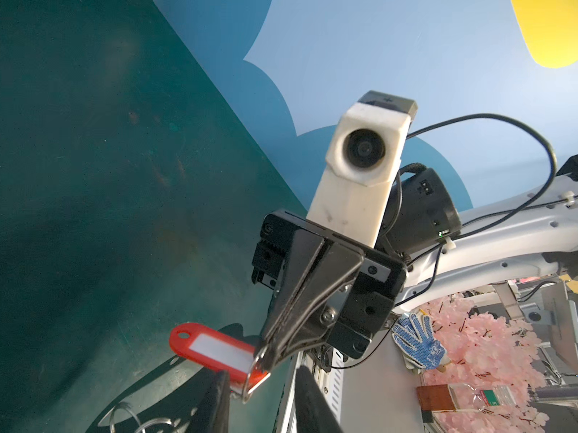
The point at (401, 106) closer than the point at (420, 354)? Return a boolean.
True
Give me the range from the camera to the point at (194, 150). Use metres.
The distance between the lens and the point at (194, 150) is 0.428 meters.
Along the camera's optical axis, how much farther is the point at (547, 398) than the point at (277, 181)? Use metres.
The distance from the camera to the point at (547, 398) exceeds that to the point at (277, 181) by 0.211 meters.
Say the depth of the point at (146, 221). Use metres.
The point at (146, 221) lies at roughly 0.290 meters from the camera.
What is the distance between the camera and the point at (534, 240)? Use metres.
The point at (534, 240) has a depth from the camera of 0.283 meters.
Could you tell me how far apart the point at (194, 150) and the point at (547, 398) really are? Use metres.
From the point at (194, 150) to the point at (547, 398) it is 1.278 meters.
